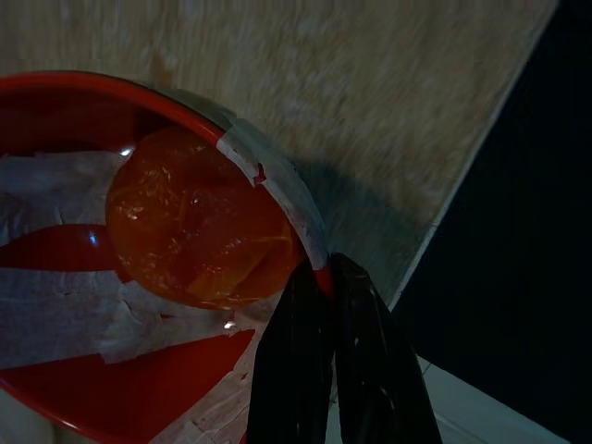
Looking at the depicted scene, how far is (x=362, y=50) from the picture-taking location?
140 millimetres

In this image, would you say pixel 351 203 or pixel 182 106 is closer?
pixel 182 106

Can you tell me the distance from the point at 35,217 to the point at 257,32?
115 millimetres

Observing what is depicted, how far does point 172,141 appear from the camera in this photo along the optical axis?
0.11 meters

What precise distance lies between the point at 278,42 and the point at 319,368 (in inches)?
5.24

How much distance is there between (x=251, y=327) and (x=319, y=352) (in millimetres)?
82

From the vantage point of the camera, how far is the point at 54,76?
0.242 ft

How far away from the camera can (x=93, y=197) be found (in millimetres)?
143

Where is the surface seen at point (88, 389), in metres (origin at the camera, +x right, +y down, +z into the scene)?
(-0.080, 0.064, 0.140)

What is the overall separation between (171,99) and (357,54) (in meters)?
0.09

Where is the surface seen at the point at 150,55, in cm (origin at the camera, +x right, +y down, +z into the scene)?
(-7.1, -8.2, 17.8)

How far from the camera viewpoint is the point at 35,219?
139 millimetres

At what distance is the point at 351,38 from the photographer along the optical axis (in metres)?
0.14

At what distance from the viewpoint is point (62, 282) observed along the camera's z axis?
0.15m

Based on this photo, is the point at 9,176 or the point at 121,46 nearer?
the point at 9,176

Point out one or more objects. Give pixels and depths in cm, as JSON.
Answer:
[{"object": "red bowl", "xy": [110, 369], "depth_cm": 14.8}]

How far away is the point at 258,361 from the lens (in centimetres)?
7.1

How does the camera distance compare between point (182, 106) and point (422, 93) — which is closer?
point (182, 106)
